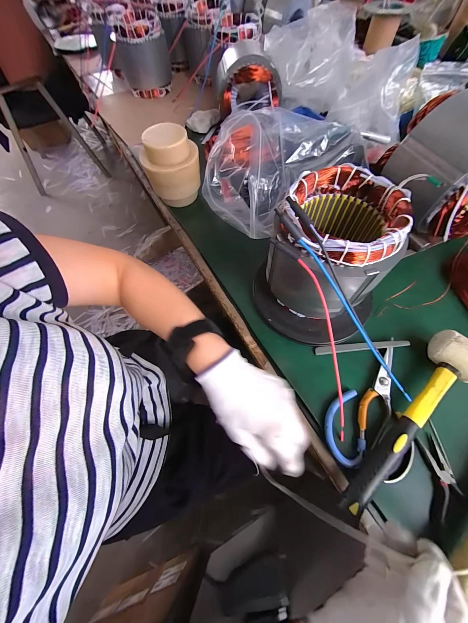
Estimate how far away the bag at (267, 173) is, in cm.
45.7
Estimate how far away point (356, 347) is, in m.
0.341
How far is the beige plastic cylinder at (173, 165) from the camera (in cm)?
46.7
